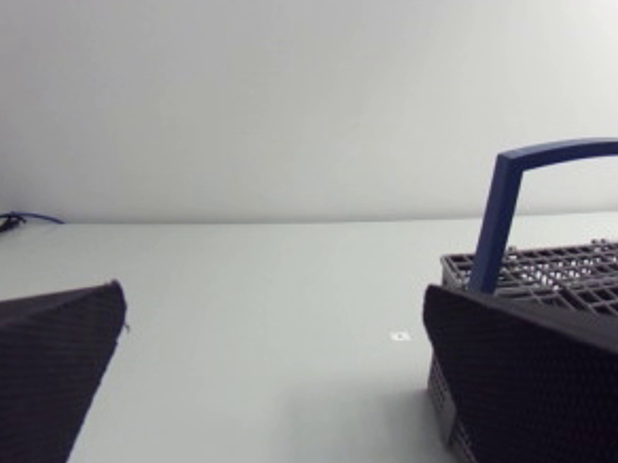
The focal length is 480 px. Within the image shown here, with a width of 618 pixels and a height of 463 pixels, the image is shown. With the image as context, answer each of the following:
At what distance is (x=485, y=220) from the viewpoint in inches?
10.92

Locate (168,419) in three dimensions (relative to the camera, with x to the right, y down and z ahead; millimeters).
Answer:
(-105, 147, 338)

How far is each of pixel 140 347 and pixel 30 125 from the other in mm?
515

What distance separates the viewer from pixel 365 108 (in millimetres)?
770

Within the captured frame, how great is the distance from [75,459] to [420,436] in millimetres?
247

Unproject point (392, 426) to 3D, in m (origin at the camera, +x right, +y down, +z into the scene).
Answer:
(0.065, 0.149, 0.341)

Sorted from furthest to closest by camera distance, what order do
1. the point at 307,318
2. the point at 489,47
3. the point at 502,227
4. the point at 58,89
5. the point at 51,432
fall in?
the point at 489,47, the point at 58,89, the point at 307,318, the point at 502,227, the point at 51,432

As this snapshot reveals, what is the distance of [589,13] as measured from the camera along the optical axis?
749mm

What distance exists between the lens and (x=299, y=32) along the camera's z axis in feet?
2.34

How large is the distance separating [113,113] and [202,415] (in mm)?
560

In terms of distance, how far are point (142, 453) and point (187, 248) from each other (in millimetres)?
413

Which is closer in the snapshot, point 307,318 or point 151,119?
point 307,318

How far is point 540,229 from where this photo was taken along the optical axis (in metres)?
0.78

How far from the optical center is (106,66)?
69.6cm

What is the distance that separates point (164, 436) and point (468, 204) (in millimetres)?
694

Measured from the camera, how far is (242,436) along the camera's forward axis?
327 millimetres

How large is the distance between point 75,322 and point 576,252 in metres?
0.38

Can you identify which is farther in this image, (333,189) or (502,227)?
(333,189)

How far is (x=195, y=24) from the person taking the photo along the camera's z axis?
2.267ft

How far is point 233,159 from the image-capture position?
2.544 ft

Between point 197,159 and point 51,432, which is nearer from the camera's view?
point 51,432

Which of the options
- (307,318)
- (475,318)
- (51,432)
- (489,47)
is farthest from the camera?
(489,47)

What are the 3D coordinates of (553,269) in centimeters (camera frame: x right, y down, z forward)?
(18.2, 3.2, 32.4)
